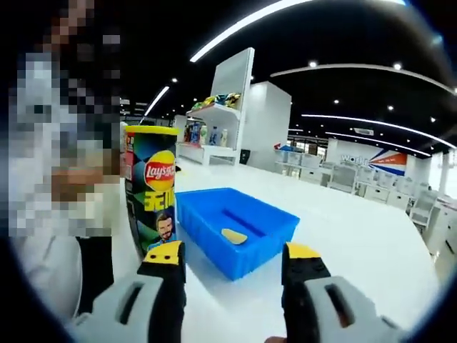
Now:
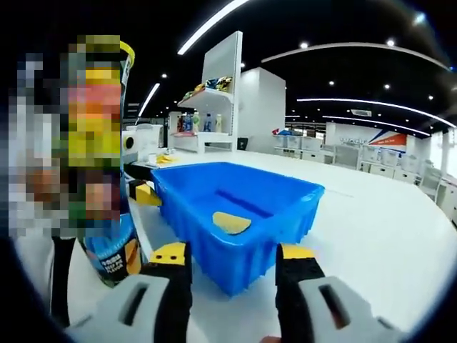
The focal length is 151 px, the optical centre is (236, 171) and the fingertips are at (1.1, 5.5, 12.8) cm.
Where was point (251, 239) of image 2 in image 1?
[248, 249]
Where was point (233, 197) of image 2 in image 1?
[235, 216]
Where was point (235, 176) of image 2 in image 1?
[238, 201]
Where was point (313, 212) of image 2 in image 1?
[291, 237]
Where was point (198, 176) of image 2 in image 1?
[209, 199]
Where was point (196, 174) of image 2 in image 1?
[208, 198]
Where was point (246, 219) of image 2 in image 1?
[244, 235]
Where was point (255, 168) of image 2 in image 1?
[253, 198]
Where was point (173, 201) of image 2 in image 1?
[191, 215]
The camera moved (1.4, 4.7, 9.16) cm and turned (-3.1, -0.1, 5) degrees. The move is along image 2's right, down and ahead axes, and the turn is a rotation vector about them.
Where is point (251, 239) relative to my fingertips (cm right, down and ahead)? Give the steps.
Match in image 1: (248, 249)
Lens distortion: small
With the camera's turn undone = (248, 249) rotated by (3.1, 0.1, -5) degrees = (254, 238)
Parallax in x = 254 - 251 = 3 px, too small to triangulate
Depth ≈ 8.3 cm
Right of the camera ≈ 0.9 cm
Down from the camera ≈ 4.0 cm
Offset = (right, down, depth) - fingertips = (0.9, 4.0, 8.3) - (1.1, 5.5, 12.8) = (-0.2, -1.5, -4.5) cm
Is that point where the fingertips would close? maybe
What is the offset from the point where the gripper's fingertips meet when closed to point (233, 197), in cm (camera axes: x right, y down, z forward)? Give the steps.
Match in image 1: (235, 216)
Lens distortion: too large to triangulate
Depth ≈ 30.6 cm
Right of the camera = (x - centre x) × depth / focal length = (233 - 236) × 30.6 / 151 = -0.6 cm
Down from the camera = (y - centre y) × depth / focal length = (197 - 171) × 30.6 / 151 = 5.3 cm
Offset = (right, down, depth) - fingertips = (-0.6, 5.3, 30.6) - (1.1, 5.5, 12.8) = (-1.7, -0.2, 17.8) cm
Is that point where the fingertips would close? no
